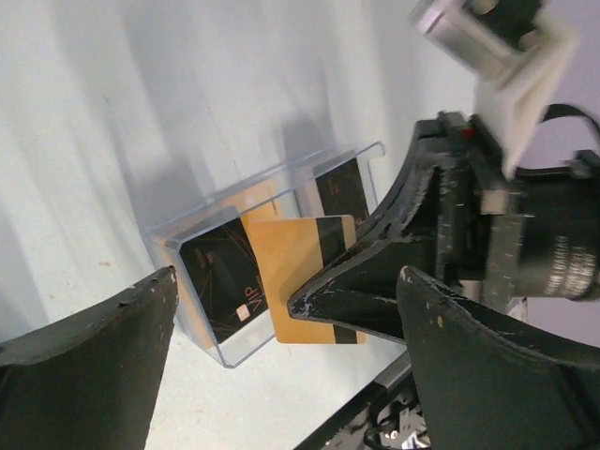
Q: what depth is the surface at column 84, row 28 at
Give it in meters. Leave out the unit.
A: 0.242
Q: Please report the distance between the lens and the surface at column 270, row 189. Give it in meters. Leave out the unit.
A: 0.341
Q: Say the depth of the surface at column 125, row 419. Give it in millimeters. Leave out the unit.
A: 102
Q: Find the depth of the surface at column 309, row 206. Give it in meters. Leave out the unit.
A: 0.347
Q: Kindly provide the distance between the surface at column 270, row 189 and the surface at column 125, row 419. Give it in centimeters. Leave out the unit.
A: 25.3
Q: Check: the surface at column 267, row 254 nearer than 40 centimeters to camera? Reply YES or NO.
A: YES
